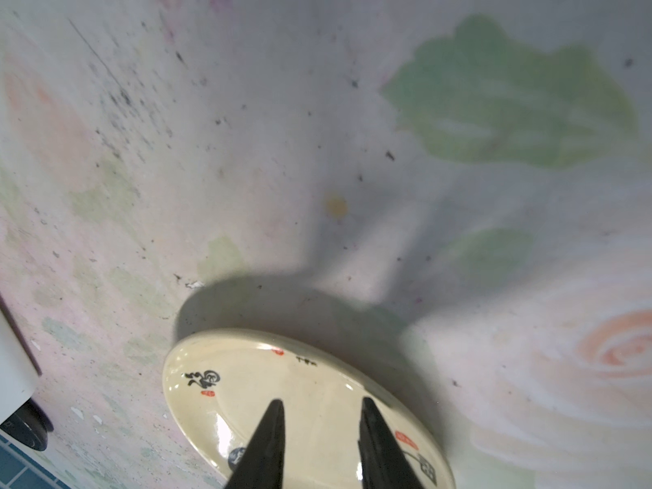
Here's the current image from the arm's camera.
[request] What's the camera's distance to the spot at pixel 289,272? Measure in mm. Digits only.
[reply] 105
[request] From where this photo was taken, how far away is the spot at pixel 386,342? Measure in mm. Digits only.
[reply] 105
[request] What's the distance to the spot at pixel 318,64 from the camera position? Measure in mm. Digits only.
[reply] 72
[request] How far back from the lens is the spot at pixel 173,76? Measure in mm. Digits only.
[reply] 85
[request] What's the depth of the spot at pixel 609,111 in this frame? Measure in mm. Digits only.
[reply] 59
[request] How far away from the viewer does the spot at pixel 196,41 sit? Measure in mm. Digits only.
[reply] 79
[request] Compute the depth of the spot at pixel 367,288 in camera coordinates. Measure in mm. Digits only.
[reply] 97
